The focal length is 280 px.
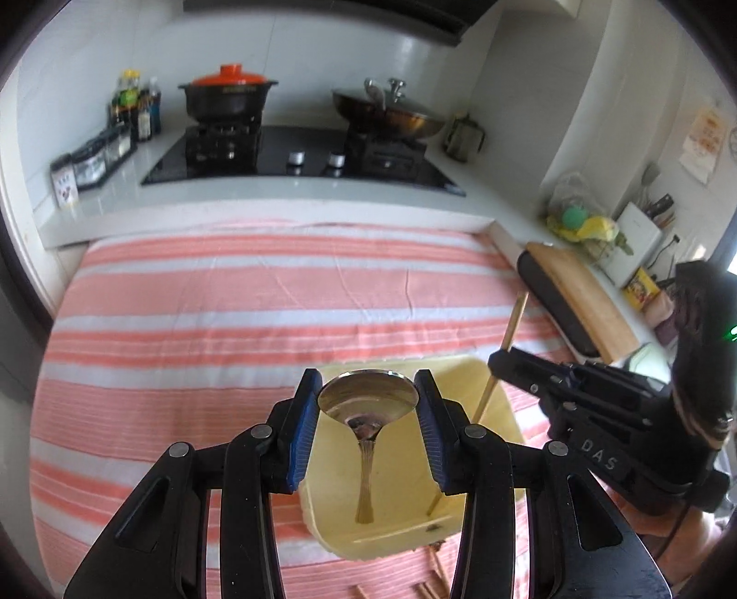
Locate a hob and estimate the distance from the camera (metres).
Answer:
(300, 157), 0.519 metres

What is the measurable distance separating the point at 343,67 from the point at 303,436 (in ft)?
3.358

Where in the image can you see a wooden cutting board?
(581, 295)

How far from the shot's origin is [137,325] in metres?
0.274

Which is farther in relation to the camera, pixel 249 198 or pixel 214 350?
pixel 249 198

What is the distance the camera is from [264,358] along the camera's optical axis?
0.303 m

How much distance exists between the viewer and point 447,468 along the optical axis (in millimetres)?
69

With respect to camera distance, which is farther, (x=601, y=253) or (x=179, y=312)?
(x=601, y=253)

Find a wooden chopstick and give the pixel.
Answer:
(514, 323)

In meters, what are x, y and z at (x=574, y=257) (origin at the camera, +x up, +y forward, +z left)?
(0.121, 0.580, -0.536)

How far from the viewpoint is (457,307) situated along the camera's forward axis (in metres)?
0.438

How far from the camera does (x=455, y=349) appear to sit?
14.86 inches

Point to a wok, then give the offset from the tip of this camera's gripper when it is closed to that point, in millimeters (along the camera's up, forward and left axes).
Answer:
(392,113), offset (459, 395, -59)

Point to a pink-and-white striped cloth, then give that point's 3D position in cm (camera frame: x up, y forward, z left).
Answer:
(207, 323), at (-2.2, 31.0, 19.3)

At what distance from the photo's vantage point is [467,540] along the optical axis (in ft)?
0.142

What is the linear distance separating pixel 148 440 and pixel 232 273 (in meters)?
0.251

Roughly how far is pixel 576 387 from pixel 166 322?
404 millimetres

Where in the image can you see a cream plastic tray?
(406, 530)

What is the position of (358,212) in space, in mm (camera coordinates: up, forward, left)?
(169, 502, 14)

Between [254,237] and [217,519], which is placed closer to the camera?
[217,519]

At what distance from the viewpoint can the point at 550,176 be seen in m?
0.648

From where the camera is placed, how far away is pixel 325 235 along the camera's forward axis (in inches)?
18.95

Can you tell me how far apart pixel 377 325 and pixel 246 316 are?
170 millimetres
